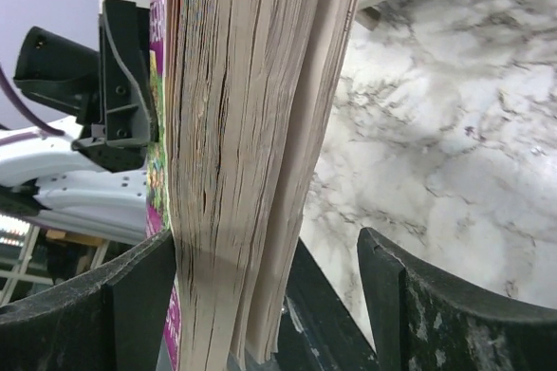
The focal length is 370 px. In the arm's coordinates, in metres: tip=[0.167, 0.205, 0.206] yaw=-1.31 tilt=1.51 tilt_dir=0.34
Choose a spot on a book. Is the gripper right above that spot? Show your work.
Book: pixel (252, 47)
Spot straight below the gripper: (267, 234)
Error right in the picture ≈ 0.052 m (measured parallel to the ground, though from here the point appears left of the landing spot)
Error up in the picture ≈ 0.031 m
Picture right, in the arm's axes = (cos(yaw), sin(yaw)) = (cos(-1.31), sin(-1.31)) = (0.258, -0.966)
Picture up, in the arm's axes = (-sin(yaw), cos(yaw)) = (0.966, 0.258)
Move = error right × picture right + error up × picture up = 0.052 × (0.258, -0.966) + 0.031 × (0.966, 0.258) = (0.043, -0.042) m
Target = tip + move = (0.167, 0.205) + (0.043, -0.042) = (0.210, 0.163) m
Length of the move = √(0.043² + (-0.042)²) = 0.060 m
Lined up (within 0.02 m)? 0.060 ≥ 0.02, so no
